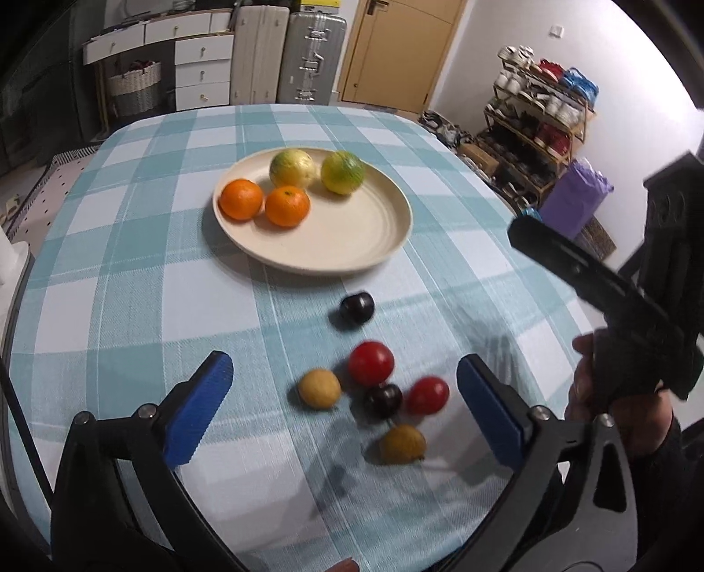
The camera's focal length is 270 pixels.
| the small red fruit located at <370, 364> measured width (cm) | 2.9 |
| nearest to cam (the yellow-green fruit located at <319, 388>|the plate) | yellow-green fruit |
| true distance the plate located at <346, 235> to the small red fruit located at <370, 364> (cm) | 13.9 |
